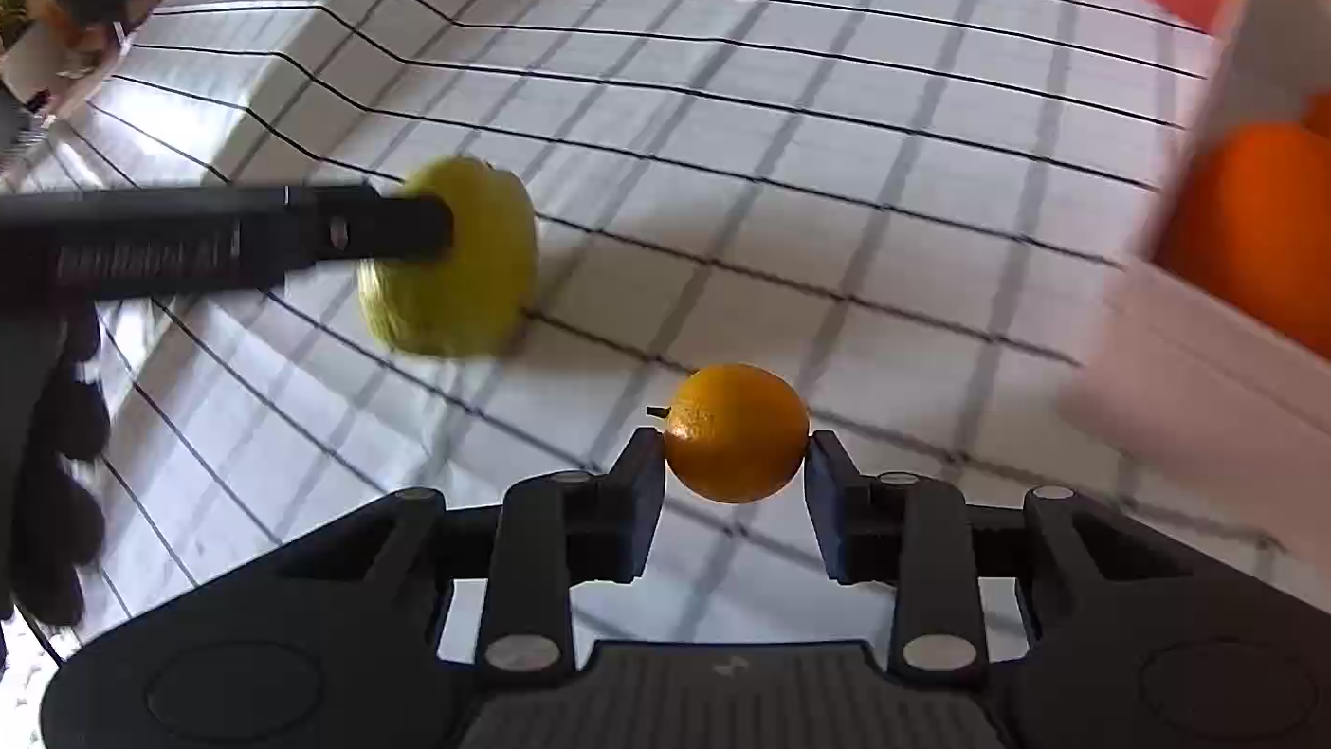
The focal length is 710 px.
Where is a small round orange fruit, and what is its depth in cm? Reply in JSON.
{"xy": [736, 425], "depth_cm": 11.8}
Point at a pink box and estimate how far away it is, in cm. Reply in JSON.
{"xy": [1294, 446], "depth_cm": 11.3}
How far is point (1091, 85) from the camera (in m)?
0.25
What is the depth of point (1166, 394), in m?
0.14
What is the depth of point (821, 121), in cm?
26.2
